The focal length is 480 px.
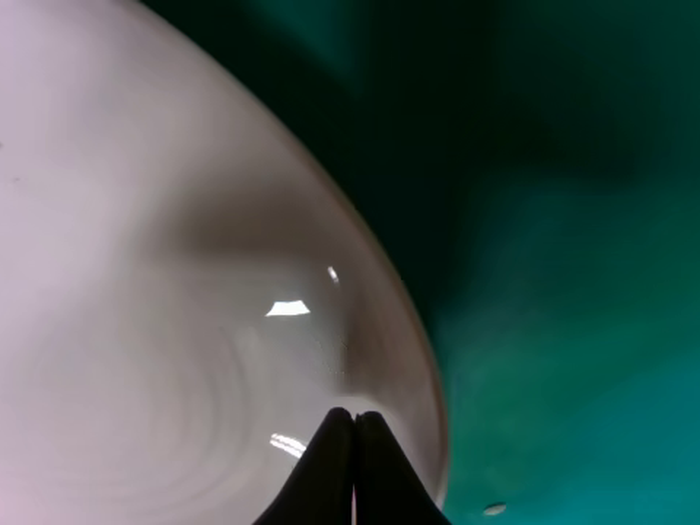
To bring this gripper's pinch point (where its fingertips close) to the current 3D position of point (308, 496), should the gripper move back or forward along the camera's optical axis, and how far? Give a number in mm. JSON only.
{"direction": "back", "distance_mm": 35}

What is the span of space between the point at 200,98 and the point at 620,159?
0.232ft

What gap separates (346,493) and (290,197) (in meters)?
0.051

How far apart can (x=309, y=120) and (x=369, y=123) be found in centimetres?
1.0

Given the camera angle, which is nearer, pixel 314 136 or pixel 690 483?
pixel 314 136

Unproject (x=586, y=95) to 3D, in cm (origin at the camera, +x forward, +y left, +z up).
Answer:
(7.1, -3.6, 2.5)

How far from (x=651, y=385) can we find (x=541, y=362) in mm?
23

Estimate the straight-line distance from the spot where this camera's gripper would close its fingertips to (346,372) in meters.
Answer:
0.013

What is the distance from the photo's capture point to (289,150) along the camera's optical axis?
3.35 inches

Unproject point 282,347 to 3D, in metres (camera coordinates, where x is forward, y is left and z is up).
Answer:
(0.103, 0.015, -0.018)

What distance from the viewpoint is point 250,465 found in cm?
11.7

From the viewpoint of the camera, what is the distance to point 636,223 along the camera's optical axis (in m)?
0.079

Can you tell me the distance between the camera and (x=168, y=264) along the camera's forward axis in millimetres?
97

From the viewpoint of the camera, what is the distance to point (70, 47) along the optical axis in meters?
0.081

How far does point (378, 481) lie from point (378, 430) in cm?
1.7

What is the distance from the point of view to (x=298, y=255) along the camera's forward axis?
9.4 centimetres

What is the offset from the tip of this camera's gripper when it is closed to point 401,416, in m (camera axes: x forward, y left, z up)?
(0.011, -0.011, 0.000)

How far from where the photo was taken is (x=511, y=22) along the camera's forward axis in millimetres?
69

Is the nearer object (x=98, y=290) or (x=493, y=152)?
(x=493, y=152)

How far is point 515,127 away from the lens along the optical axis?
0.247 feet

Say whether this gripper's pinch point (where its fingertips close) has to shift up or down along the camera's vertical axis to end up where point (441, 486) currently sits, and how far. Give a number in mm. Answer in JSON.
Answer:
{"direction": "down", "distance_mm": 21}

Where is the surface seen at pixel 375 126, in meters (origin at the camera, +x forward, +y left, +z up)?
(0.079, -0.004, 0.023)

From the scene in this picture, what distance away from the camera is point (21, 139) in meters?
0.088

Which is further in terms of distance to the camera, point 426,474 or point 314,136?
point 426,474

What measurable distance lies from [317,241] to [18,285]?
0.066 meters
